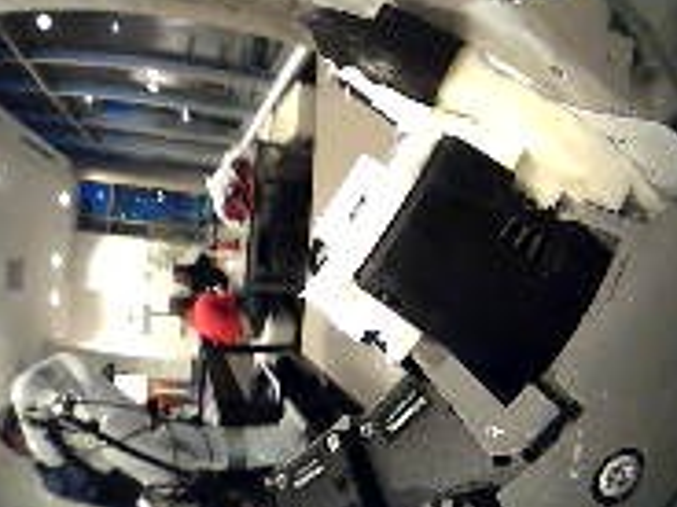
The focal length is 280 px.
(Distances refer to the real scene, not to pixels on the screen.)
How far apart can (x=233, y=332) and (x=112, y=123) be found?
4516 mm

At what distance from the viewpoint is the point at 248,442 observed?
546 millimetres

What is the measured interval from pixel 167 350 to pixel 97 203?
4.04 metres

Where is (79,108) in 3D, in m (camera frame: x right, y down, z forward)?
(-4.512, -2.456, 3.084)

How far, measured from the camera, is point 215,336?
82.30 inches

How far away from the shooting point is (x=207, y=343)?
1.45 meters

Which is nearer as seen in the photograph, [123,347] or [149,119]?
[149,119]

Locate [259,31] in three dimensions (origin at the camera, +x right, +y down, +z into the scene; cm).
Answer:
(-41.5, -130.1, 126.0)

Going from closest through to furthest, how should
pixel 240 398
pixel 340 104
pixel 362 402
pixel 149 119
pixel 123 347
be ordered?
pixel 362 402
pixel 340 104
pixel 240 398
pixel 149 119
pixel 123 347

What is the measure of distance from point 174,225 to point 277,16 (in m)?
6.18

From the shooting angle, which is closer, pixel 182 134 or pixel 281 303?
pixel 281 303

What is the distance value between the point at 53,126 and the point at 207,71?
3925mm

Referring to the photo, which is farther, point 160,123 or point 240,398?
point 160,123

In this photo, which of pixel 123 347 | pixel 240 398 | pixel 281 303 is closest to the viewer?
pixel 240 398

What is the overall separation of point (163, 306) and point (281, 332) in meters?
4.89

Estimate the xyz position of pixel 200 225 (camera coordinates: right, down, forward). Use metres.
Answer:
(-3.401, -0.620, 6.336)

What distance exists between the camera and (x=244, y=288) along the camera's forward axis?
5.169 ft

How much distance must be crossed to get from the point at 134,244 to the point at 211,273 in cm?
428.0

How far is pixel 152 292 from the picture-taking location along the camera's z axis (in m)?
5.53

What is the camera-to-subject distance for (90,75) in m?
2.40

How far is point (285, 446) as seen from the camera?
1.867 feet

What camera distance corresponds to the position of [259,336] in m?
2.28

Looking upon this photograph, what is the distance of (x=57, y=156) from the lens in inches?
142.76
